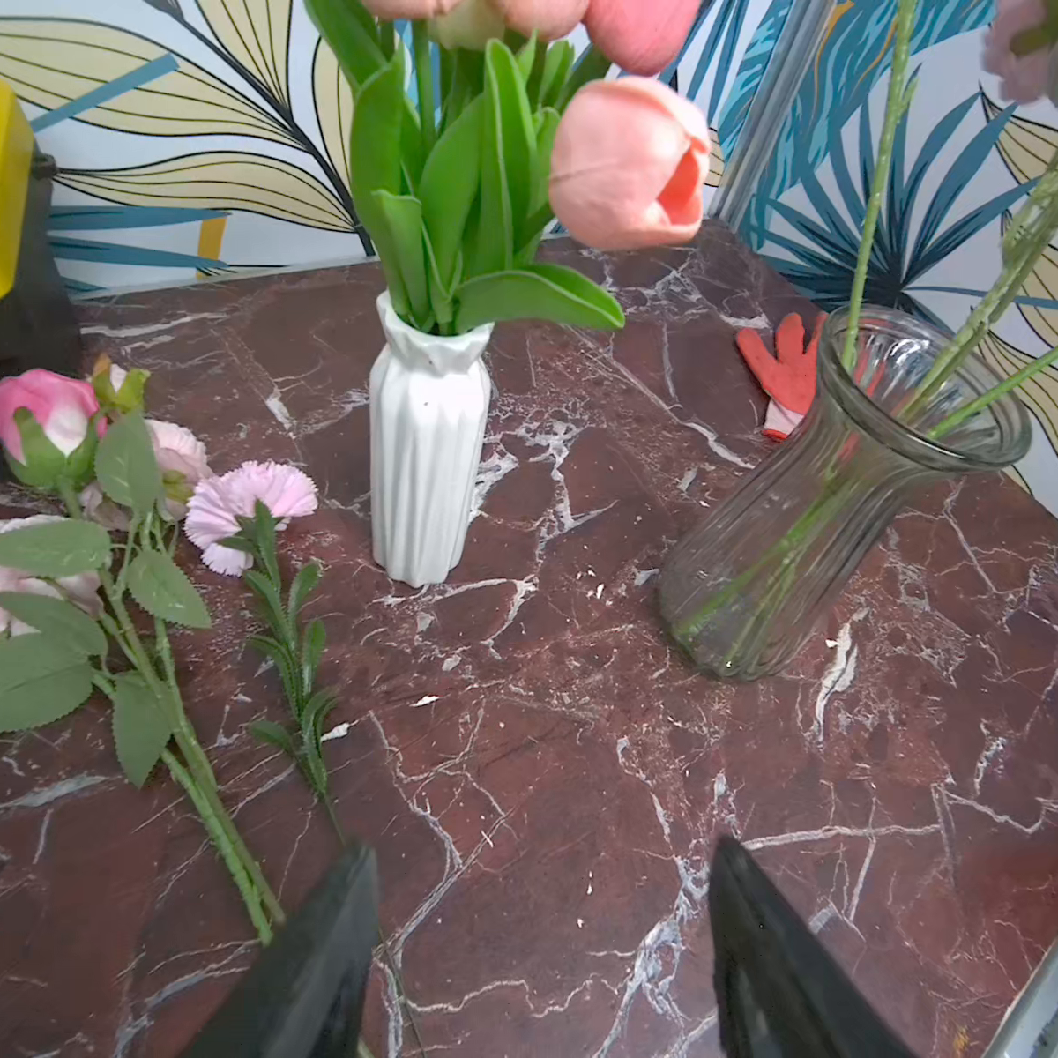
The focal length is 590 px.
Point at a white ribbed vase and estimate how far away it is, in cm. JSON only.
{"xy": [431, 387], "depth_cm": 27.6}
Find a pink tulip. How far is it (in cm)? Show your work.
Pixel: (631, 148)
Endpoints: (552, 156), (707, 172)
Apparent size = sqrt((707 - 552)**2 + (172 - 156)**2) = 156 px
Actual size ~ 3.9 cm
Depth = focal length * actual size / apparent size = 590 * 3.9 / 156 = 14.8 cm
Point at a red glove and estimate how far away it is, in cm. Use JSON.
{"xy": [784, 372], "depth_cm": 62.8}
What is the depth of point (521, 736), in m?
0.355
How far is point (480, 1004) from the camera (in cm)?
27.8
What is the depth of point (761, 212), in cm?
84.3
